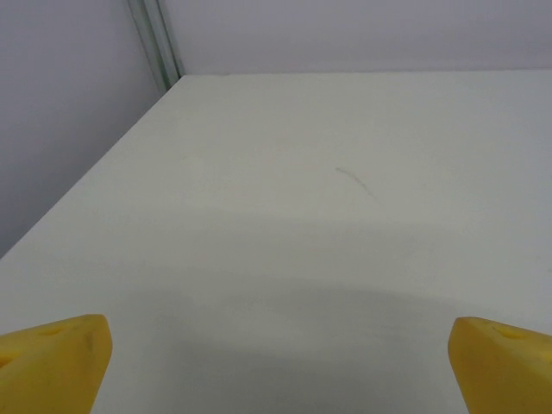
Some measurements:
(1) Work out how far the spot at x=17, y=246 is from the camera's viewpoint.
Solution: 24.9 cm
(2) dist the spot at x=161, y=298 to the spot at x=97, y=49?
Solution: 34.6 cm
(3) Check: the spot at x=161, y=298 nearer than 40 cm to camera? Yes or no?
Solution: yes
